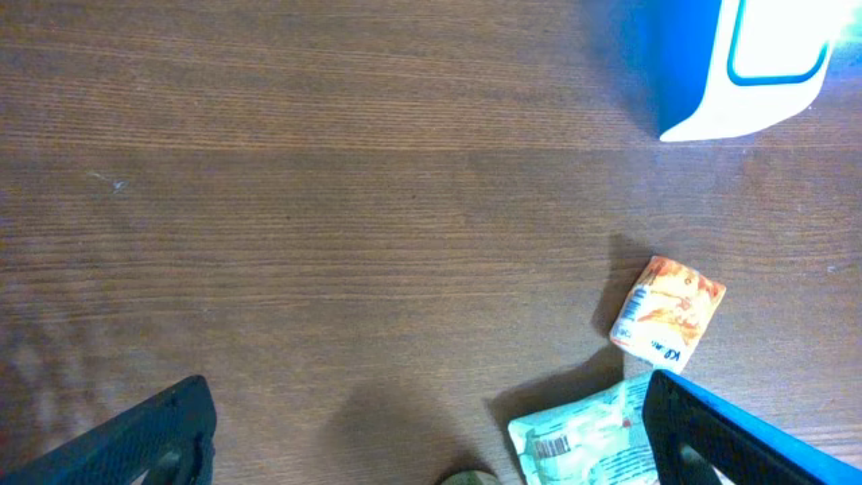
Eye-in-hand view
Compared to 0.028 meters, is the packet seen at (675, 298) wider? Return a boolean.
True
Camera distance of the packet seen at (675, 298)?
0.320 meters.
